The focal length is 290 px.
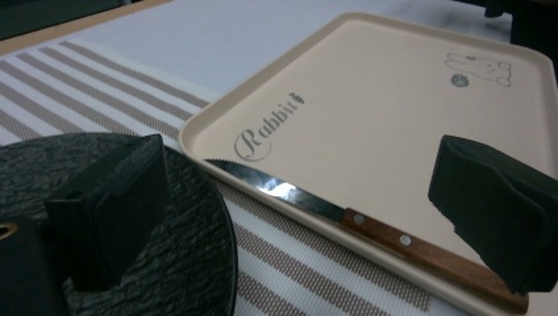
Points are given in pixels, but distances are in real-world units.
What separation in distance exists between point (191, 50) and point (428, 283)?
34.3cm

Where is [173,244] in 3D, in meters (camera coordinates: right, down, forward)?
(-0.057, 0.046, 0.154)

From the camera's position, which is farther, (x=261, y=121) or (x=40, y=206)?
(x=261, y=121)

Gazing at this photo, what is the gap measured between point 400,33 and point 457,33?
0.07m

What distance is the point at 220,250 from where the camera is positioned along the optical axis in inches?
5.72

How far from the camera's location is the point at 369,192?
0.20 metres

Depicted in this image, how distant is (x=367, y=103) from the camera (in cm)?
28.0

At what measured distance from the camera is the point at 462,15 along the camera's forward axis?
1.630ft

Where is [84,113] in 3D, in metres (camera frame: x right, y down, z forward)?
(-0.172, -0.039, 0.251)

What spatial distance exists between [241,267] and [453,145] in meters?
0.12

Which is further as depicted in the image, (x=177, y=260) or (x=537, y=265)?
(x=177, y=260)

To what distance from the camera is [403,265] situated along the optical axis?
158 mm

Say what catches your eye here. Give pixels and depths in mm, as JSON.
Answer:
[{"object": "knife", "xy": [369, 228], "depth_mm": 172}, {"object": "plate", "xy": [170, 262], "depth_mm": 148}]

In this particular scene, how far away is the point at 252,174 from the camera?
20.3 centimetres

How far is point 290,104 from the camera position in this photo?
0.27 m

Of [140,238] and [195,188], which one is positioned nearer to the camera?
[140,238]

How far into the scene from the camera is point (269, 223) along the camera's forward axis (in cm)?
18.2

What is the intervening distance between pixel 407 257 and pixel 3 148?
26.1 cm
